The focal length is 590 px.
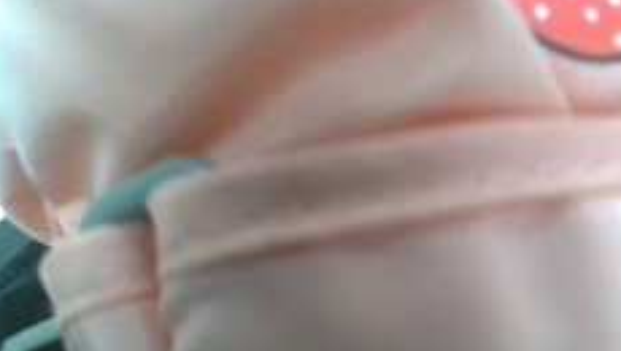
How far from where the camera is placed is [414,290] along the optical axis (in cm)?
4.8

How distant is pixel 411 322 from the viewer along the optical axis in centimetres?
4.7

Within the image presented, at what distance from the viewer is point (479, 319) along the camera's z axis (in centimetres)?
4.7

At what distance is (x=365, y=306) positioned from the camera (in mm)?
48

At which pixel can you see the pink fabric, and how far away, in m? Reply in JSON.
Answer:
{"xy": [406, 306], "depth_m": 0.048}

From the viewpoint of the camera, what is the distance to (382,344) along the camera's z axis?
0.047 meters
